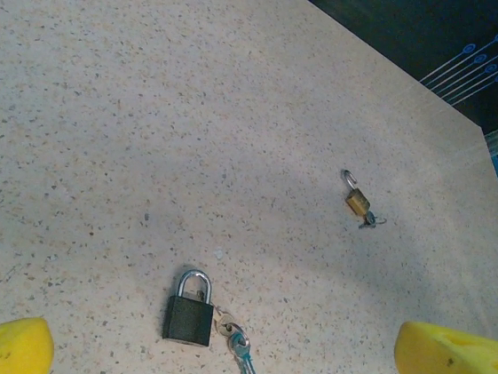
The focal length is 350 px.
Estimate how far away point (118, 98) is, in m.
0.273
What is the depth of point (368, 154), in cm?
44.9
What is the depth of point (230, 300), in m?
0.264
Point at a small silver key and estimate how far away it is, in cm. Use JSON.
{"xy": [240, 346], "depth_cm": 25.0}
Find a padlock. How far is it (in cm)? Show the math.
Location: (188, 315)
Edges: (167, 303), (213, 310)
Span in the image = sqrt((213 - 167)^2 + (310 - 303)^2) = 47 px
True span: about 3.2 cm
Depth = focal length * true span / span in the image = 350 * 3.2 / 47 = 23.8 cm
